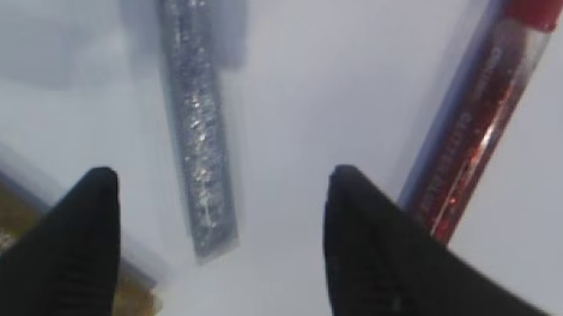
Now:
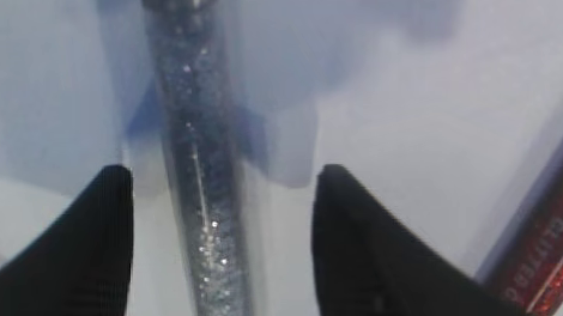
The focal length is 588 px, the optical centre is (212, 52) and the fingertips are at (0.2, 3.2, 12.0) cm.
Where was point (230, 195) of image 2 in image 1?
[212, 91]
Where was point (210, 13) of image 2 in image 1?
out of view
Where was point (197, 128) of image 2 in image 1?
[186, 33]
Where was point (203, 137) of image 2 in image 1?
[190, 38]
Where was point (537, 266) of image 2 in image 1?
[453, 153]
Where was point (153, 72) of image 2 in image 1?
out of view
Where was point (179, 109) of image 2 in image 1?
[171, 17]
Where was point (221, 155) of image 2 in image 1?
[203, 53]
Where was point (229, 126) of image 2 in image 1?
[210, 29]
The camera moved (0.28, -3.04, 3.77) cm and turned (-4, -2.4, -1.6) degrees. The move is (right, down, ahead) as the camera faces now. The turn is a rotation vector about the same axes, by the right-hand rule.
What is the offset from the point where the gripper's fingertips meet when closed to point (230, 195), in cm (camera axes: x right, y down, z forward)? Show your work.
Same point in image 1: (212, 91)
Lens distortion: small
With the camera's turn undone = (212, 91) rotated by (4, 2.4, 1.6) degrees = (236, 50)
Parallax in y = 50 - 195 = -145 px
Pixels from centre = 50 - 52 = -2 px
Depth = (focal length · move down - pixels from centre · move ahead) / parallax = (588 · (-3.04) - (-2) · 3.77) / (-145) = (-1787.52 - (-7.54)) / (-145) = -1779.98 / (-145) = 12.3 cm
Right of the camera = (x - centre x) · depth / focal length = (230 - 212) · 12.3 / 588 = 0.4 cm
Down from the camera = (y - centre y) · depth / focal length = (195 - 52) · 12.3 / 588 = 3.0 cm
From the fingertips = (right, down, depth) - fingertips = (0.4, 3.0, 12.3) - (0.2, 3.2, 12.0) = (0.2, -0.2, 0.3) cm
Between the fingers? yes
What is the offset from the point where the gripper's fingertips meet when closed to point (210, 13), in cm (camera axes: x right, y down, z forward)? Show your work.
Same point in image 1: out of view, so can't triangulate
Depth by eye ≈ 10.4 cm
Right of the camera = (x - centre x) · depth / focal length = (210 - 212) · 10.4 / 588 = 0.0 cm
Down from the camera = (y - centre y) · depth / focal length = (13 - 52) · 10.4 / 588 = -0.7 cm
From the fingertips = (right, down, depth) - fingertips = (0.0, -0.7, 10.4) - (0.2, 3.2, 12.0) = (-0.2, -3.9, -1.6) cm
Between the fingers? no
